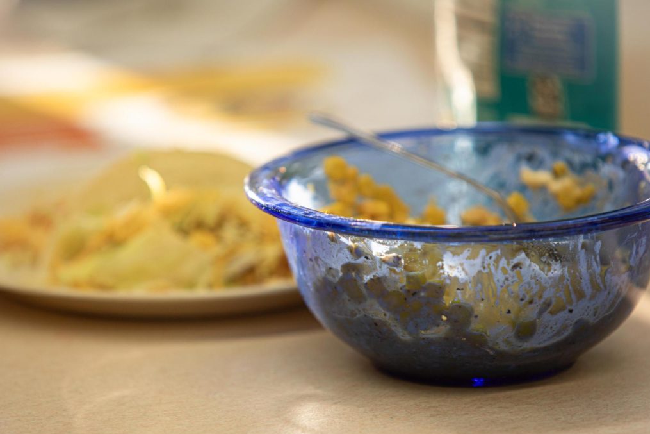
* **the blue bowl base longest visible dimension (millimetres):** 69
